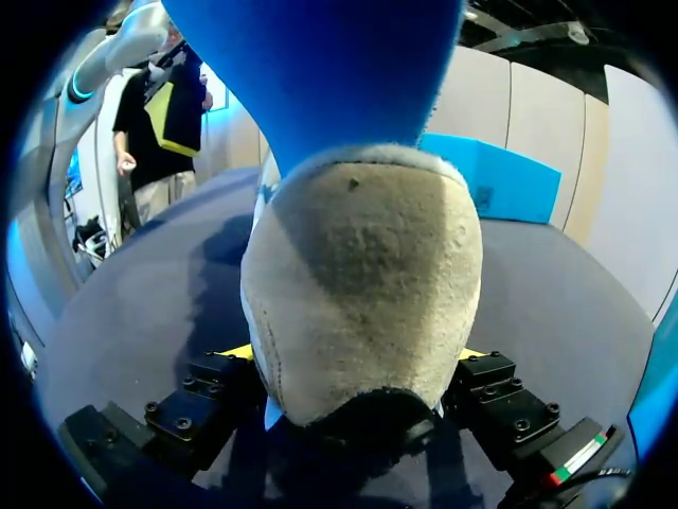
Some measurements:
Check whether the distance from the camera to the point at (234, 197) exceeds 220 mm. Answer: yes
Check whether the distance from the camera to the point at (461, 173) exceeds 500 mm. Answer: no
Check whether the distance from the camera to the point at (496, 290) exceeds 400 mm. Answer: no
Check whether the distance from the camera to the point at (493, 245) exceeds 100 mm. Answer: yes
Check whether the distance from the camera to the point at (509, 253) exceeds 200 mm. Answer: yes
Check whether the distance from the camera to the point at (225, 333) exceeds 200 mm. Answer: no
